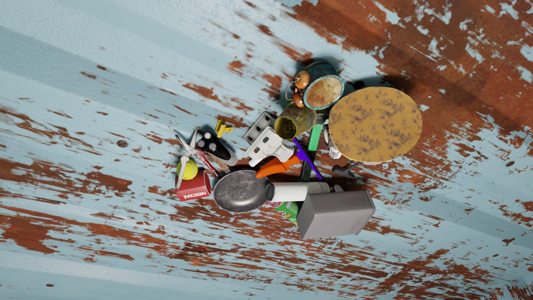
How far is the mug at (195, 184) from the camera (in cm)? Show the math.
Opposite edges: (175, 190), (209, 182)
Physical span across the view ≈ 11.7 cm
Apparent span = sqrt((209 - 175)^2 + (190 - 182)^2) = 35 px
Focal length ≈ 380 px
Depth = focal length * physical span / apparent span = 380 * 11.7 / 35 = 127.0 cm
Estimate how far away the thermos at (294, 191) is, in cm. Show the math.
Opposite edges: (265, 192), (330, 190)
Physical span across the view ≈ 22.2 cm
Apparent span = sqrt((330 - 265)^2 + (192 - 190)^2) = 65 px
Depth = focal length * physical span / apparent span = 380 * 22.2 / 65 = 129.8 cm
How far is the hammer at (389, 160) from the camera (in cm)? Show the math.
Opposite edges: (378, 87), (378, 164)
Physical span across the view ≈ 24.3 cm
Apparent span = 164 - 87 = 77 px
Depth = focal length * physical span / apparent span = 380 * 24.3 / 77 = 119.9 cm
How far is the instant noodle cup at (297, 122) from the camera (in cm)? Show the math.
Opposite edges: (274, 122), (315, 122)
Physical span across the view ≈ 11.3 cm
Apparent span = 315 - 274 = 41 px
Depth = focal length * physical span / apparent span = 380 * 11.3 / 41 = 104.7 cm
